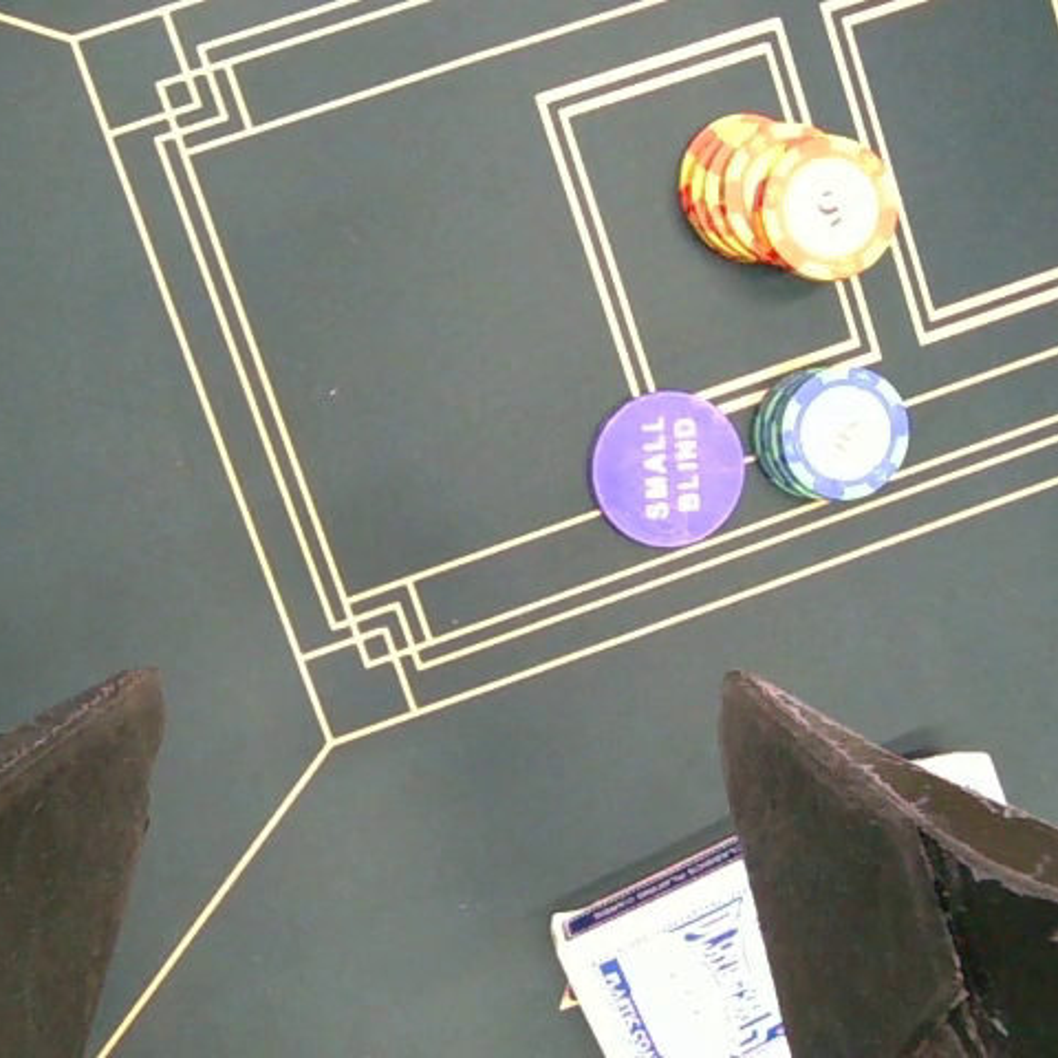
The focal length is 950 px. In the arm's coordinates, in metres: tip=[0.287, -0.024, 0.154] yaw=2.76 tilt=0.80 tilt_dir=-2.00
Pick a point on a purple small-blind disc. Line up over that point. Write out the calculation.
Purple small-blind disc: pixel (666, 446)
Spot straight below the gripper: (435, 599)
Offset right in the image ≈ 0.069 m
Offset up in the image ≈ 0.047 m
Image right, in the arm's axes = (cos(yaw), sin(yaw)) = (cos(2.76), sin(2.76)) = (-0.928, 0.372)
Image up, in the arm's axes = (-sin(yaw), cos(yaw)) = (-0.372, -0.928)
Move = offset right · image right + offset up · image up = 0.069 · (-0.928, 0.372) + 0.047 · (-0.372, -0.928) = (-0.082, -0.018) m
Target = tip + move = (0.287, -0.024) + (-0.082, -0.018) = (0.205, -0.042) m
Length of the move = √((-0.082)² + (-0.018)²) = 0.084 m
Already lined up (within 0.02 m)? 0.084 ≥ 0.02, so no
